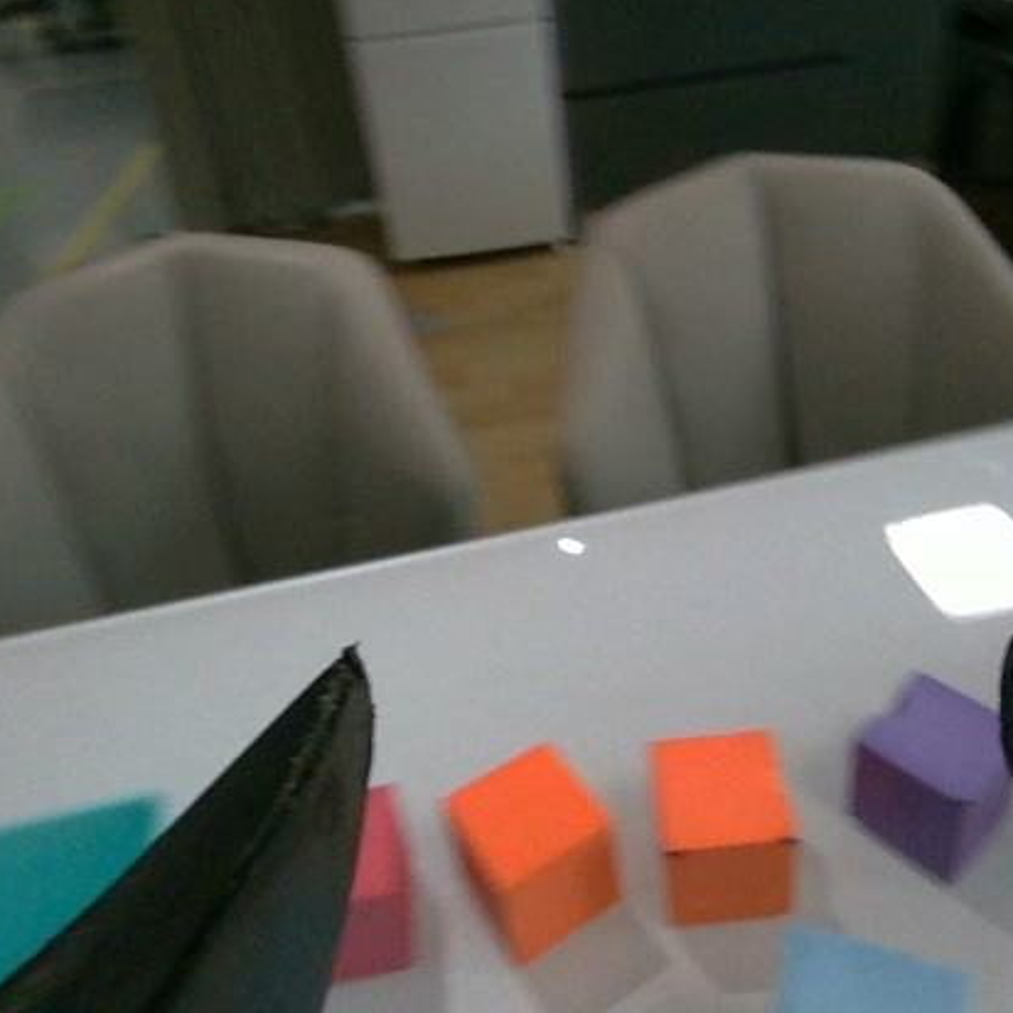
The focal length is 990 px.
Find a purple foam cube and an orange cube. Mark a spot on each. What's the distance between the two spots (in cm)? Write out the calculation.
Purple foam cube: at (930, 778), depth ≈ 43.6 cm
Orange cube: at (532, 829), depth ≈ 43.1 cm
Offset in the image plane ≈ 17.9 cm
Depth offset = 43.6 - 43.1 = 0.5 cm
Distance = sqrt(offset in the image plane^2 + depth offset^2) = sqrt(17.9^2 + 0.5^2) = 17.9 cm
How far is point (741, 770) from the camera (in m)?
0.45
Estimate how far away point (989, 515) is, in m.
0.69
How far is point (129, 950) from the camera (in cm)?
6.3
